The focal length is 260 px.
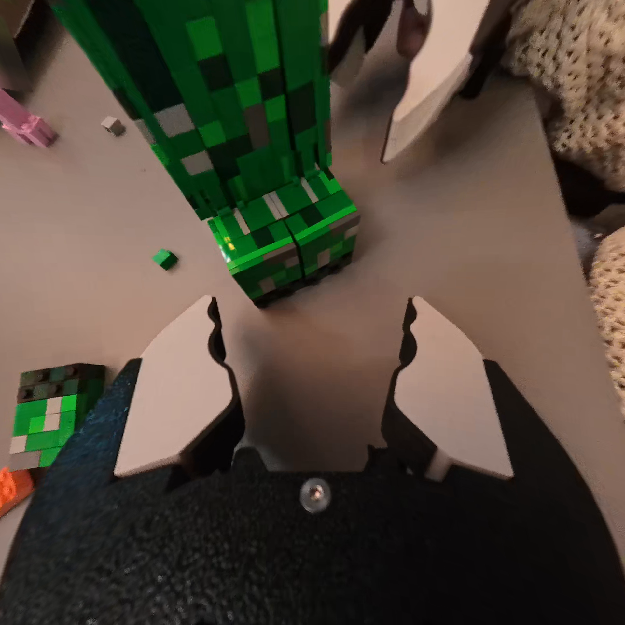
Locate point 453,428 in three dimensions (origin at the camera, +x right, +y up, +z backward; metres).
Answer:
(0.035, -0.029, -0.066)

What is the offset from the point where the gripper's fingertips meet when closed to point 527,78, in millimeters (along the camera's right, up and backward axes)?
(168, 174, -61)

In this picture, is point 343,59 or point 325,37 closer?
point 325,37

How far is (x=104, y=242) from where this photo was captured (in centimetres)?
18.1

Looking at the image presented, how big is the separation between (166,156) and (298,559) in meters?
0.117

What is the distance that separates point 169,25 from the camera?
6.6cm

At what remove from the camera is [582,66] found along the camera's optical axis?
0.181 metres

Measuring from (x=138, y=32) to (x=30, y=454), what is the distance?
181 millimetres

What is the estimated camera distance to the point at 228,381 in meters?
0.077

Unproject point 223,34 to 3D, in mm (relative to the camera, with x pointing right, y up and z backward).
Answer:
(-24, 76, -72)

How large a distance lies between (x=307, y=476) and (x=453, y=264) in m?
0.158

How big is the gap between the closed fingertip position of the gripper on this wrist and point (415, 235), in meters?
0.084

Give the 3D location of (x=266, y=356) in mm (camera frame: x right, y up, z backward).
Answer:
(-27, -26, -155)

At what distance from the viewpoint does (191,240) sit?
0.586ft

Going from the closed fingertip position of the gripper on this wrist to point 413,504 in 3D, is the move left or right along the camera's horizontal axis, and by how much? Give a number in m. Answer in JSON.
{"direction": "right", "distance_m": 0.018}

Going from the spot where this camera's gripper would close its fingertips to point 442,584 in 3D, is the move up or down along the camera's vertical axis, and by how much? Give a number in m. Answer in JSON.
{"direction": "down", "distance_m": 0.050}

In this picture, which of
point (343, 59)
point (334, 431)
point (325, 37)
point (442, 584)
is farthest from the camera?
point (343, 59)

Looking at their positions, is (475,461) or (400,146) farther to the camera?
(400,146)

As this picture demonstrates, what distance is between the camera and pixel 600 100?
0.623ft

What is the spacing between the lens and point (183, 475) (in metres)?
0.061

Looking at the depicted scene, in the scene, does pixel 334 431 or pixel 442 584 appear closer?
pixel 442 584

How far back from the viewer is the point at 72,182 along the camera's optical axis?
0.644 ft

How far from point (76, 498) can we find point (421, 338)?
0.331 feet

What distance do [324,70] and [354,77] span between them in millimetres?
145

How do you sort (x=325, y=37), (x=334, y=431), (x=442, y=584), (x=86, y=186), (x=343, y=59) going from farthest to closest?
(x=86, y=186), (x=343, y=59), (x=334, y=431), (x=325, y=37), (x=442, y=584)

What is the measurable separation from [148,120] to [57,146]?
20.9 centimetres

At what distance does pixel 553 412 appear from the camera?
139 mm
